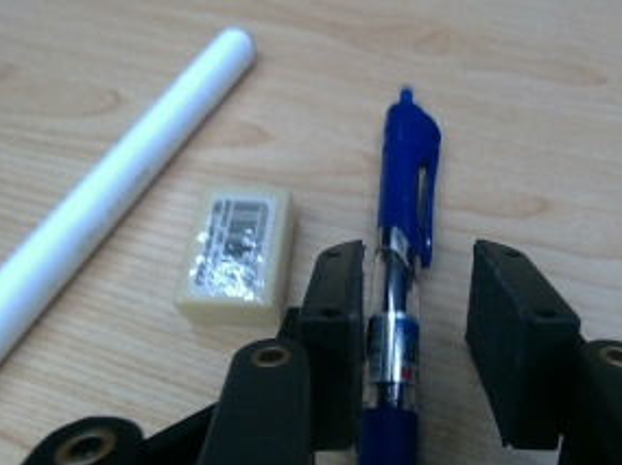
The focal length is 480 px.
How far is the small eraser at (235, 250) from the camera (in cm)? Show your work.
Actual span ≈ 3.3 cm
Opposite edges: (226, 324), (244, 187)
Apparent span = √((244 − 226)² + (324 − 187)²) = 138 px
Distance = focal length × actual span / apparent span = 480 × 3.3 / 138 = 11.5 cm
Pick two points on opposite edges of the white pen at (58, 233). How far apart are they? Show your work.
Actual span ≈ 1.3 cm
Opposite edges: (43, 220), (86, 257)
Apparent span = √((86 − 43)² + (257 − 220)²) = 57 px
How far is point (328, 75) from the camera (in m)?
0.157
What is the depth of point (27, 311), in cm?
10.7
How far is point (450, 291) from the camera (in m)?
0.119
